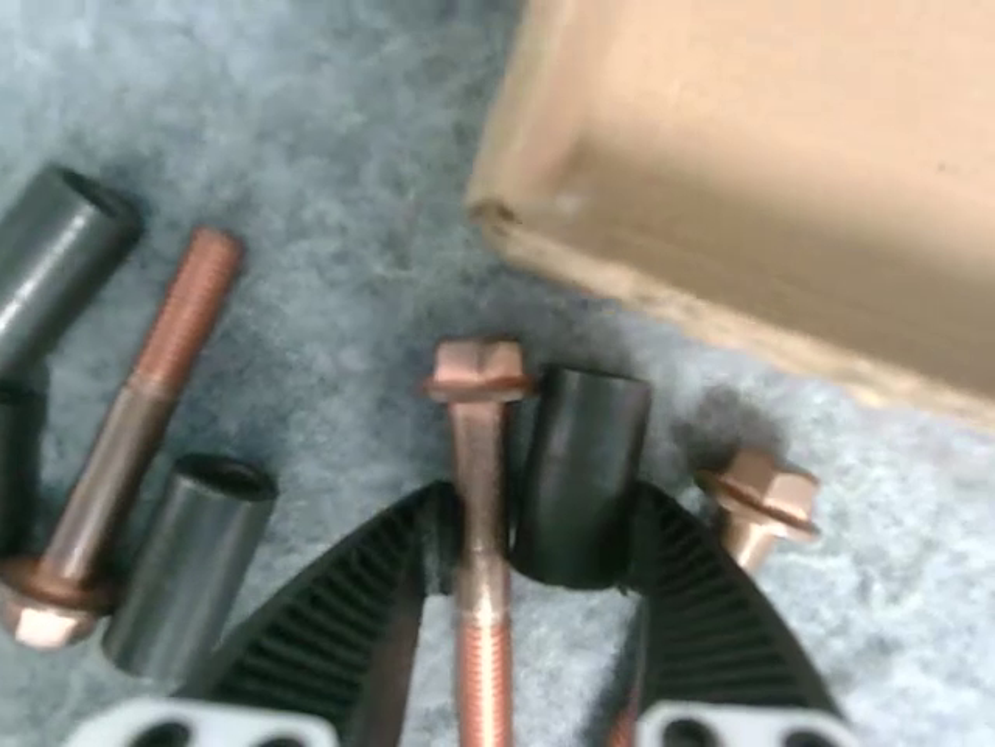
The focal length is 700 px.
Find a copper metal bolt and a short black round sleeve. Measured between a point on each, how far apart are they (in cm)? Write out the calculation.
Copper metal bolt: pixel (474, 531), depth ≈ 11.7 cm
Short black round sleeve: pixel (579, 469), depth ≈ 11.0 cm
Difference in the image plane ≈ 2.0 cm
Depth difference = 11.7 - 11.0 = 0.7 cm
Distance = √(difference in the image plane² + depth difference²) = √(2.0² + 0.7²) = 2.1 cm
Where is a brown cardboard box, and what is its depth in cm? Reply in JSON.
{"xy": [778, 173], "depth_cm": 11.7}
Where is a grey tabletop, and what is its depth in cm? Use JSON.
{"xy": [313, 94], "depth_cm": 12.1}
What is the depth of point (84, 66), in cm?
12.3
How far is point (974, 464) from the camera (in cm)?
11.9
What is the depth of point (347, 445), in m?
0.124
